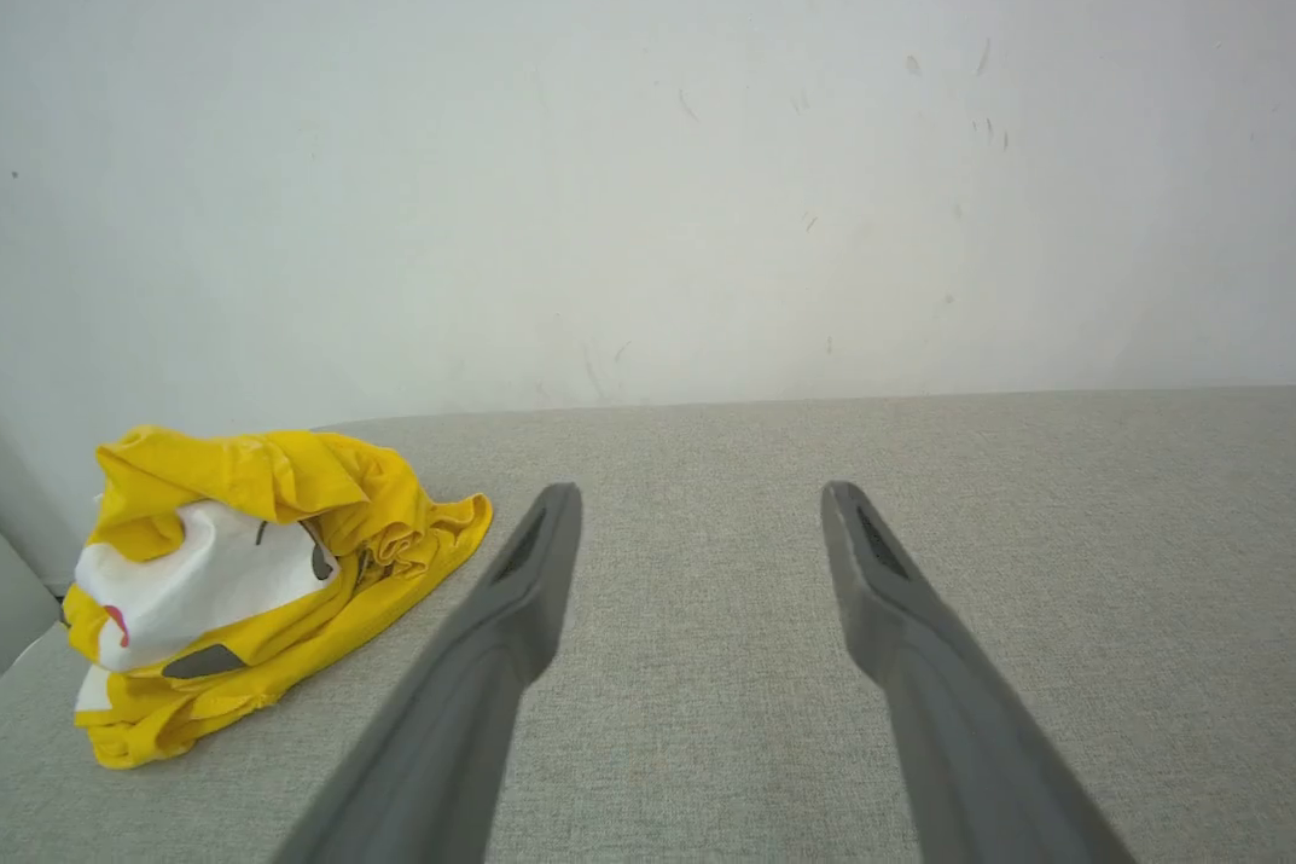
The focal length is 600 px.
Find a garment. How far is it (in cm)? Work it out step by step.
Position in the image: (272, 541)
Edges: (184, 435), (315, 671)
Apparent span = √((315 − 184)² + (671 − 435)²) = 270 px
True span ≈ 11.5 cm
Distance from the camera = focal length × true span / apparent span = 600 × 11.5 / 270 = 25.6 cm
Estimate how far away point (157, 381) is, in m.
0.631
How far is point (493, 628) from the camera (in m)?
0.073
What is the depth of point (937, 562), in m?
0.308
